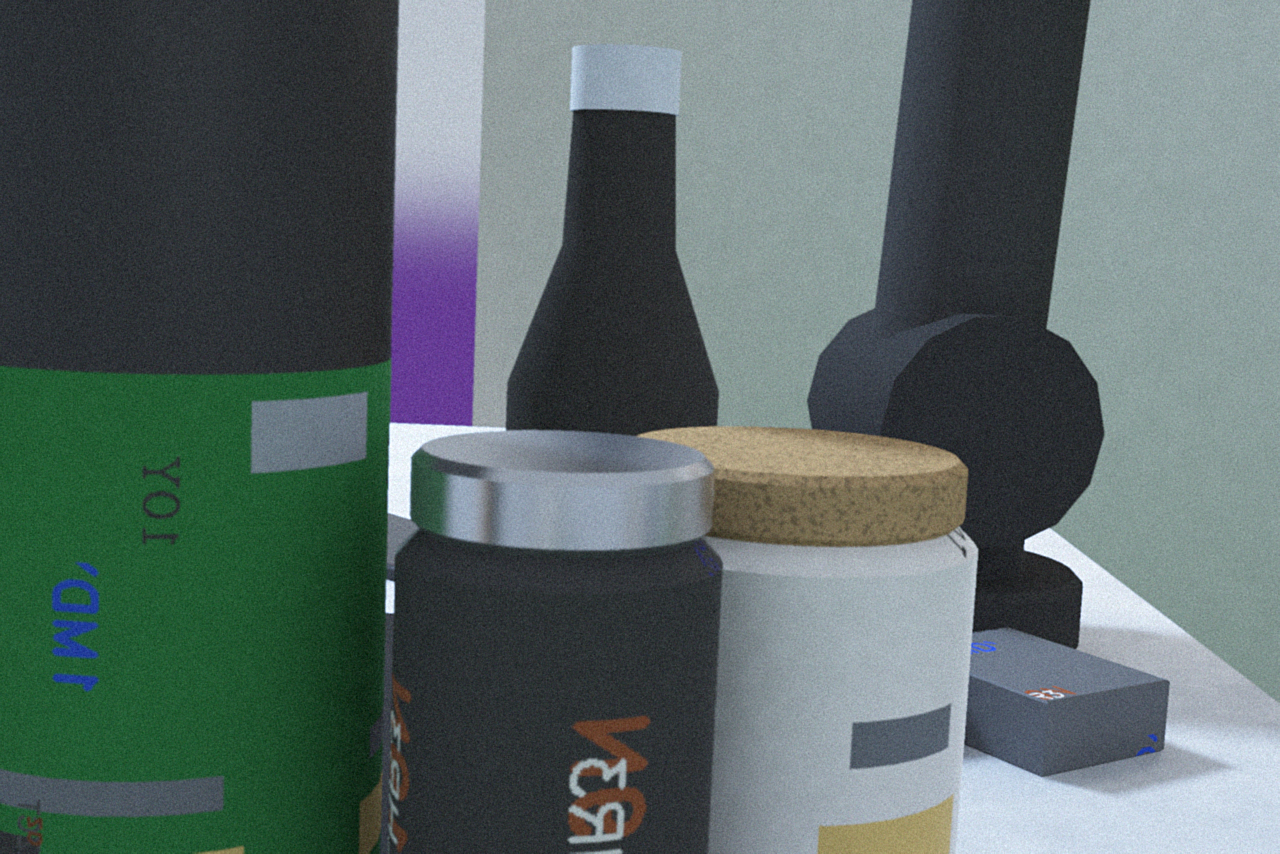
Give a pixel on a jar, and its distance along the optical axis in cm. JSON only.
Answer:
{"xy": [837, 641], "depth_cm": 32.4}

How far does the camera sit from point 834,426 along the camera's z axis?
28.63 inches

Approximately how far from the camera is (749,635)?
0.325 metres

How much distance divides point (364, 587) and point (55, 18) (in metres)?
0.119

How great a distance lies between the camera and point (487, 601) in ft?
0.890

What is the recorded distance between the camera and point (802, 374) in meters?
4.519

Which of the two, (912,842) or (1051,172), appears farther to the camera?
(1051,172)

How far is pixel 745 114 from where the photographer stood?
4649 millimetres

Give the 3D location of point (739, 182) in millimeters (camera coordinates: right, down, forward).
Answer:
(294, -722, 4684)

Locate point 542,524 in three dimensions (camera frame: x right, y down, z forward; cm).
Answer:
(-1.7, 1.7, 27.0)

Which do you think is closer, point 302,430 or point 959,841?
point 302,430

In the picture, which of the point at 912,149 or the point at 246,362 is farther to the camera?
the point at 912,149

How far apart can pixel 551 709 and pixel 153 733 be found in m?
0.074

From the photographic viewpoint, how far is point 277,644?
293 millimetres

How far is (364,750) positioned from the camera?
31.8 cm

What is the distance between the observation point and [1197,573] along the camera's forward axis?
357.2cm

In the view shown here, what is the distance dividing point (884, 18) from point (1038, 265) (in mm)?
3702

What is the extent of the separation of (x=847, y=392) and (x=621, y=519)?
0.450 metres
